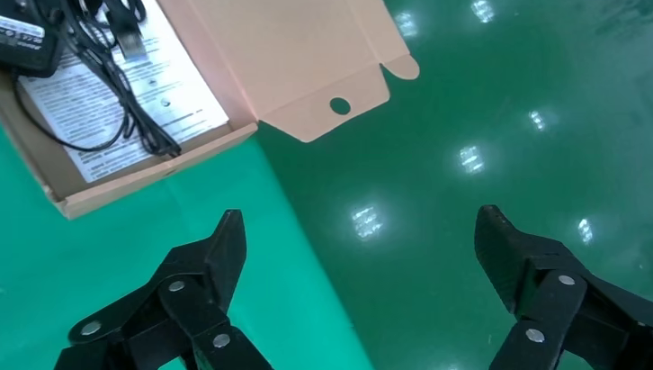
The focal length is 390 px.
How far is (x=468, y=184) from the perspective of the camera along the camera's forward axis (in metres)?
0.551

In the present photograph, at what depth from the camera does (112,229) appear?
342mm

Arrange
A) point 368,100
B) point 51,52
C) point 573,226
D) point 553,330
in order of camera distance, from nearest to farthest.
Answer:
point 553,330 < point 51,52 < point 368,100 < point 573,226

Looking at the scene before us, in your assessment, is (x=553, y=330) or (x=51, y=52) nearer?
(x=553, y=330)

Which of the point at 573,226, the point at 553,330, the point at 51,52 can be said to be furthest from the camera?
the point at 573,226

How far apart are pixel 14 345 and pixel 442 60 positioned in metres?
0.561

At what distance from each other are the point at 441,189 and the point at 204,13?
1.168 ft

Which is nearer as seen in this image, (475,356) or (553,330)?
(553,330)

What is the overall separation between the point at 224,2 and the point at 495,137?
410 mm

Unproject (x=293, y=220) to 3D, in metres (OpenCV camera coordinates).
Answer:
(-0.036, 0.039, 0.432)

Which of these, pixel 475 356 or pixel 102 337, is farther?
pixel 475 356

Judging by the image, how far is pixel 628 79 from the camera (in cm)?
72.6

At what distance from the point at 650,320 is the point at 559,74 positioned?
2.218 ft

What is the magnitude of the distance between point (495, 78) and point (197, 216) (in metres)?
0.476

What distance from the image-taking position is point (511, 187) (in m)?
0.573

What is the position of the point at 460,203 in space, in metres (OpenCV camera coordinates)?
(0.187, 0.027, 0.545)

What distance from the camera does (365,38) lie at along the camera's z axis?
0.471 metres

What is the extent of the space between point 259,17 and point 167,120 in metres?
0.140

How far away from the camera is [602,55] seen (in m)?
0.706

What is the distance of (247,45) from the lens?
1.301 ft

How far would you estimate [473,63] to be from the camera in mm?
579

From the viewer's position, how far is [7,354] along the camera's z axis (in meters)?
0.285

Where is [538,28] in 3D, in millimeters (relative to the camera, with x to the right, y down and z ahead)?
(351, -259, 647)
